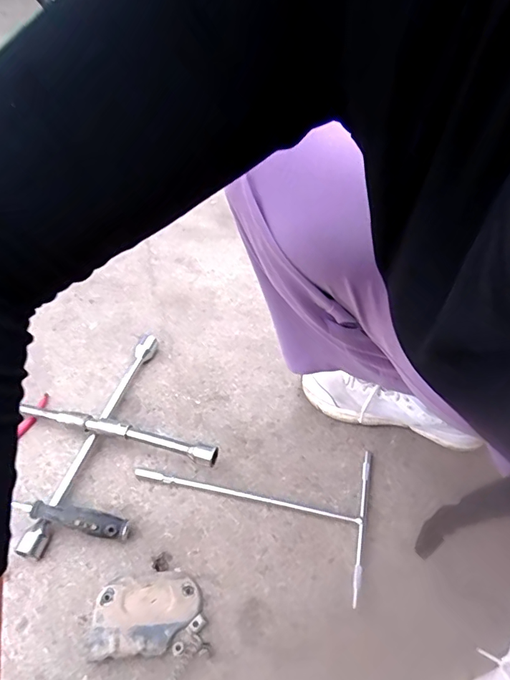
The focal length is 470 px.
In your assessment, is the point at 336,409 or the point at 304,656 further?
the point at 336,409

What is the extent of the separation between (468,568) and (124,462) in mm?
437

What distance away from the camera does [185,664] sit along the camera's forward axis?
1.528ft

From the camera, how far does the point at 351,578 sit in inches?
20.61

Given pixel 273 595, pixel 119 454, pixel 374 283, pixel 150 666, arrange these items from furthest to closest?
pixel 119 454 > pixel 273 595 > pixel 150 666 > pixel 374 283

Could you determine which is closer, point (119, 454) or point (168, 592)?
point (168, 592)

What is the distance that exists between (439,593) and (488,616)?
52mm

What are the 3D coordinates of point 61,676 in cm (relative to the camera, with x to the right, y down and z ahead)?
(-19.2, 33.5, 46.5)

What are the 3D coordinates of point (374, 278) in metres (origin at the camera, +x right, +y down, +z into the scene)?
(0.093, -0.048, 0.364)

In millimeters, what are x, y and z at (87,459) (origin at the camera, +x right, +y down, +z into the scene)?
(-220, 156, 613)

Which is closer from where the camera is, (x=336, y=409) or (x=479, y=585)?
(x=479, y=585)

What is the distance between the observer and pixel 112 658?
473 millimetres

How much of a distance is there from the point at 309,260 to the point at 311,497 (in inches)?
13.07

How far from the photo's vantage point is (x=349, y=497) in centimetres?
58.2

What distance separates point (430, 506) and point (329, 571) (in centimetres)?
14.7

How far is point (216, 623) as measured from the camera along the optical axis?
1.616ft

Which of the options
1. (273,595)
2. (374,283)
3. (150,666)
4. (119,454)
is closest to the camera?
(374,283)

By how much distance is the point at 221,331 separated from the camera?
0.778 meters

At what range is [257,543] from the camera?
1.803 ft

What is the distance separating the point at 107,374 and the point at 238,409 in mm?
217

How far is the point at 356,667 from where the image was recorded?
1.566 ft

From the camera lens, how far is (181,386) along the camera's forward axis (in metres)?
0.705
